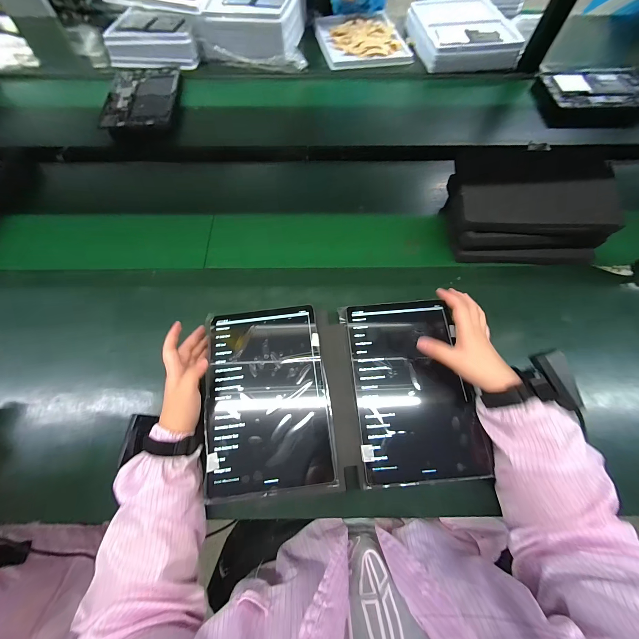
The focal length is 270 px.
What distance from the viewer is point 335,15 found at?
92.8 centimetres

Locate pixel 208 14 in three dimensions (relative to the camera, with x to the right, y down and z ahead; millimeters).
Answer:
(-292, -802, 714)

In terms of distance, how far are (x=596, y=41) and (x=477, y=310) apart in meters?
1.30

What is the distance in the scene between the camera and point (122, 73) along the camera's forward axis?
723 millimetres

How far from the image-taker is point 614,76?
2.375 feet

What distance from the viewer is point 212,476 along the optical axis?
355mm

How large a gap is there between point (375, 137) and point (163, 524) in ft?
3.88

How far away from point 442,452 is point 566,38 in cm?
154.5

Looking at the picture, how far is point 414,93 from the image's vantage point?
0.87 m

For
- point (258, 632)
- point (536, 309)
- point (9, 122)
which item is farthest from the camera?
point (9, 122)

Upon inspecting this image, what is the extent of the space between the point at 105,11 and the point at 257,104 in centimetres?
70.4

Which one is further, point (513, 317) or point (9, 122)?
point (9, 122)

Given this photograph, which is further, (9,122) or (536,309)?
(9,122)

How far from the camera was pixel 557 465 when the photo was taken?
0.31m

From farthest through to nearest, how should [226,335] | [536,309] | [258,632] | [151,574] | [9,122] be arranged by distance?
[9,122], [536,309], [226,335], [151,574], [258,632]

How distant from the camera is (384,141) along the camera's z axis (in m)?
0.99

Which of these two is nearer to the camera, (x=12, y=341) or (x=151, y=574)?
(x=151, y=574)

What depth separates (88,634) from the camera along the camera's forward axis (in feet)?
0.82

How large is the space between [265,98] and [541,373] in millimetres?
1001

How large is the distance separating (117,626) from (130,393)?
0.26m

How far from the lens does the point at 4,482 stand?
0.39 meters

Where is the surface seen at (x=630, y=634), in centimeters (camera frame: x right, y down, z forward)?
(23.3, 23.6, 20.4)

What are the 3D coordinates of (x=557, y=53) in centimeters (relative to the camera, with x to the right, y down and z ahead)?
(89.9, -100.8, 102.7)
